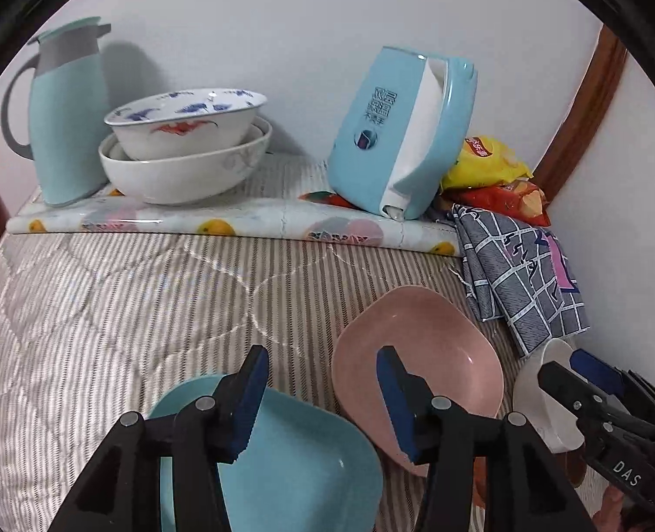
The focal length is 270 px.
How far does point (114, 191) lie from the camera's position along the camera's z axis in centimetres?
24.8

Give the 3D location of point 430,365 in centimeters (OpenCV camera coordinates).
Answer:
(9.1, 8.7, 21.2)

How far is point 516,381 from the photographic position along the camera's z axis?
19.6 cm

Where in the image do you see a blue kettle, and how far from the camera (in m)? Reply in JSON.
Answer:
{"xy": [401, 134], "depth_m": 0.238}

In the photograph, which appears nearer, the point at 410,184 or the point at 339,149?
the point at 410,184

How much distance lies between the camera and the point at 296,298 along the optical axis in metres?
0.223

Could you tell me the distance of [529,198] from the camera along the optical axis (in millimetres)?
304

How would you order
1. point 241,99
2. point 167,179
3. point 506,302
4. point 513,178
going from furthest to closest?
1. point 513,178
2. point 241,99
3. point 506,302
4. point 167,179

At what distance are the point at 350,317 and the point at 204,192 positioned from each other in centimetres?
17.3

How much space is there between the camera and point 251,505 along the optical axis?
0.109 m

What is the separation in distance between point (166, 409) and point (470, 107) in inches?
12.02

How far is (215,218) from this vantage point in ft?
0.746

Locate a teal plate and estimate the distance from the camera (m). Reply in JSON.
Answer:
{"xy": [301, 469], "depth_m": 0.130}

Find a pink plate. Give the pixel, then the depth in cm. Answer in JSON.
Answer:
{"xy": [427, 351], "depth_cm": 22.1}

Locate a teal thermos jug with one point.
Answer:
(66, 112)

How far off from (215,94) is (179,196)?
0.180 metres

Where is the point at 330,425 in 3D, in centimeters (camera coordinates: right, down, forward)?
(0.2, 9.4, 13.8)

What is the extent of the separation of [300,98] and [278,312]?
11.79 inches

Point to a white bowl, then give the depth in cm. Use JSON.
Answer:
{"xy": [541, 395], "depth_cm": 15.0}

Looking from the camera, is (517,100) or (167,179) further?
(517,100)

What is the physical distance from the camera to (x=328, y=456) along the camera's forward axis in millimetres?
136

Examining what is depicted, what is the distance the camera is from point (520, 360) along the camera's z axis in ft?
0.788
